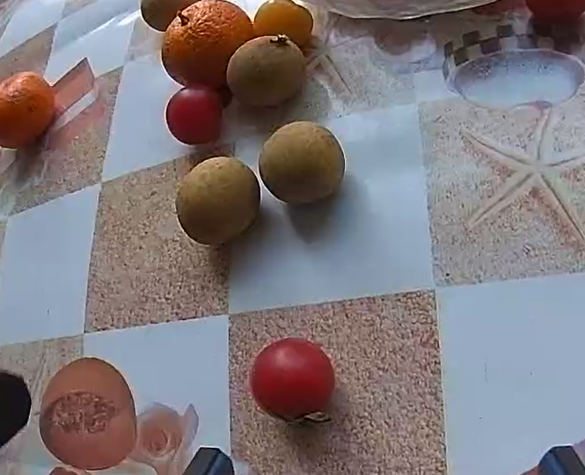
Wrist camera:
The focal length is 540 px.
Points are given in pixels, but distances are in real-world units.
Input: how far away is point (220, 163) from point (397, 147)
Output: About 5.5 cm.
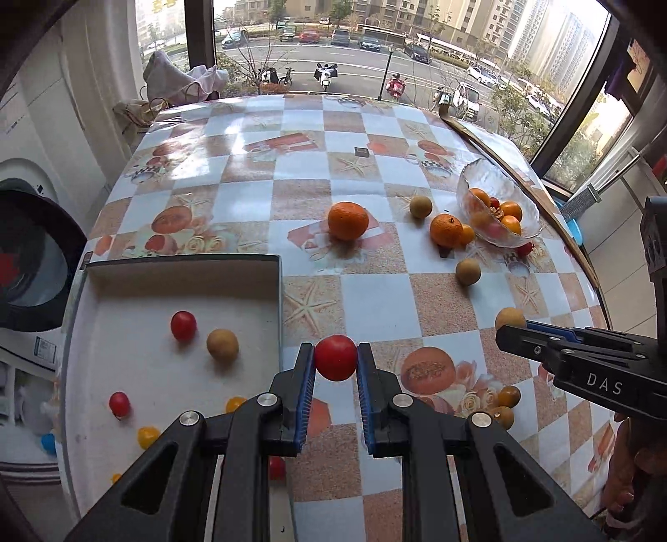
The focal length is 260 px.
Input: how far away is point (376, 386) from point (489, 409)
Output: About 18.0 cm.
